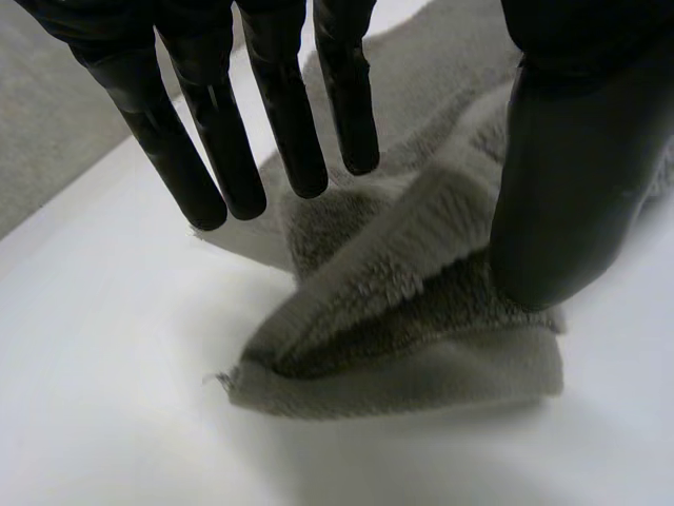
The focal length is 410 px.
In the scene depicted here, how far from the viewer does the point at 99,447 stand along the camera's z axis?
0.814 feet

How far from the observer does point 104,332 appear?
0.316 m

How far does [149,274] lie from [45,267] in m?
0.174

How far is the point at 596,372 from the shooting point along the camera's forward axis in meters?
0.190

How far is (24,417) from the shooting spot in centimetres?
28.5

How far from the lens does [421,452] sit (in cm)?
19.1

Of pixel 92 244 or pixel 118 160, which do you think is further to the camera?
pixel 118 160

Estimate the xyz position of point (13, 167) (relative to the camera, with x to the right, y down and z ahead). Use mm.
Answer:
(-443, -122, 558)

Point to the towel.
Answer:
(421,317)

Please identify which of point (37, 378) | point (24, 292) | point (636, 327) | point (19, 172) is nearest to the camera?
point (636, 327)

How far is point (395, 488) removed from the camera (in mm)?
185

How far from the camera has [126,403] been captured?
0.860 feet

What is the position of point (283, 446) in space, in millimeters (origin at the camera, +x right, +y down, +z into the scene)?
(-28, 98, 213)

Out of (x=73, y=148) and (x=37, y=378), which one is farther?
(x=73, y=148)

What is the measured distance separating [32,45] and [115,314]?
0.452m

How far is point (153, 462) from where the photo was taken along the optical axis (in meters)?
0.230

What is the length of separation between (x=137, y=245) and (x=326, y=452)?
0.913 feet

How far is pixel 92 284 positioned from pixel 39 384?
9.7 centimetres
